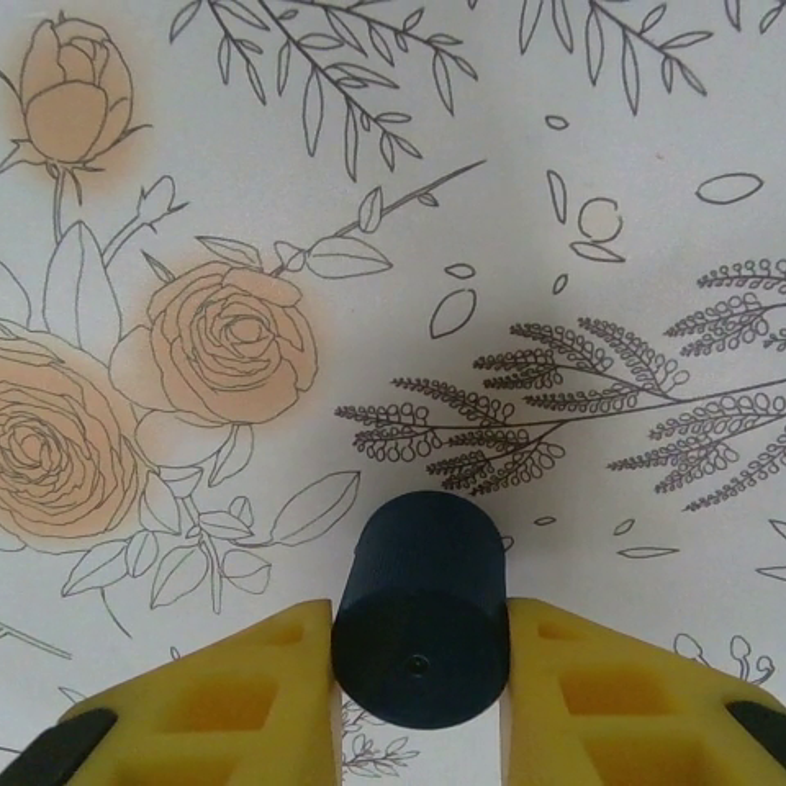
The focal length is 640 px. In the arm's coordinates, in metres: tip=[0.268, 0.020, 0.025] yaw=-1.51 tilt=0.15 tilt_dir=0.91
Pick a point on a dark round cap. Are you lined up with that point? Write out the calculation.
Dark round cap: pixel (420, 609)
Spot straight below the gripper: (418, 636)
Error right in the picture ≈ 0.002 m
Error up in the picture ≈ 0.011 m
Picture right, in the arm's axes = (cos(yaw), sin(yaw)) = (cos(-1.51), sin(-1.51)) = (0.061, -0.998)
Picture up, in the arm's axes = (-sin(yaw), cos(yaw)) = (0.998, 0.061)
Move = error right × picture right + error up × picture up = 0.002 × (0.061, -0.998) + 0.011 × (0.998, 0.061) = (0.011, -0.001) m
Target = tip + move = (0.268, 0.020) + (0.011, -0.001) = (0.279, 0.019) m
Distance to move = √(0.011² + (-0.001)²) = 0.011 m
Lined up (within 0.02 m)? 0.011 < 0.02, so yes
